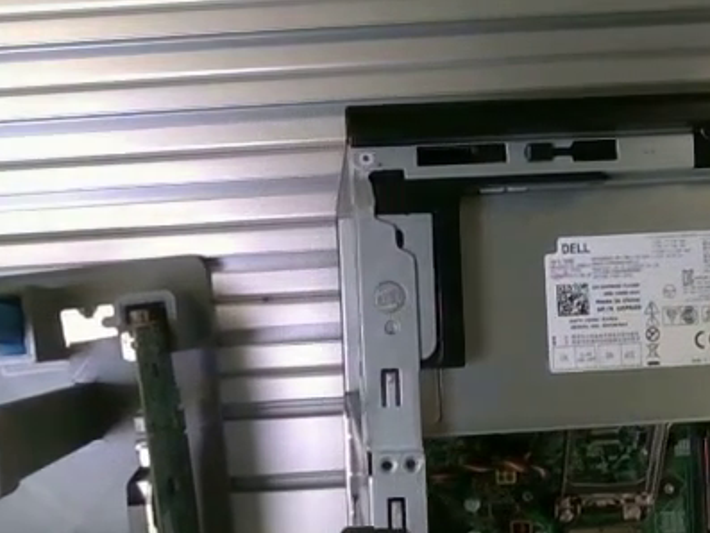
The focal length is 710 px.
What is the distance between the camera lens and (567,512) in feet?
1.180

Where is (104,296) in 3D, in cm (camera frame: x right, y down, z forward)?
(-13.1, 1.5, 36.6)

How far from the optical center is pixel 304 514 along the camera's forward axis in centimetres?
36.7

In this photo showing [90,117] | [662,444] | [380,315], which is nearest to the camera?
[380,315]

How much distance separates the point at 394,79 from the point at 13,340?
0.763 feet

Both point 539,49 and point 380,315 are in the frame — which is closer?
point 380,315

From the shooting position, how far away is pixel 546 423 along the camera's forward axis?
0.729 ft

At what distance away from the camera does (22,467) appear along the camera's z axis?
0.249 metres

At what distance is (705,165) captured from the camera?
0.726 ft

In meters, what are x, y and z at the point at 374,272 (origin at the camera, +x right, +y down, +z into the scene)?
(0.006, 0.002, 0.208)

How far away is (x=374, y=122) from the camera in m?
0.214

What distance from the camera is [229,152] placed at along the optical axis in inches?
14.95

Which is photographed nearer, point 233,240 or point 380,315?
point 380,315

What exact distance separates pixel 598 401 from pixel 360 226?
0.309 ft

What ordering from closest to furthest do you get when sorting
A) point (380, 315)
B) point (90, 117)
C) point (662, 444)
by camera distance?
point (380, 315) → point (662, 444) → point (90, 117)

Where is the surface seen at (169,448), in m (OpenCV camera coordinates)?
(-0.084, 0.082, 0.312)

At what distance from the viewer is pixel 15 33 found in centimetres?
38.0

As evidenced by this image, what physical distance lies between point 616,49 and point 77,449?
34.3 cm

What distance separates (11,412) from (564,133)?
21.5 cm

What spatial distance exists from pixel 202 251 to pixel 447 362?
201mm

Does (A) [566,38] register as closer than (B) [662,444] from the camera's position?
No

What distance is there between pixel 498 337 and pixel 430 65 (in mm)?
208

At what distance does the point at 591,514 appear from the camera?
361 mm
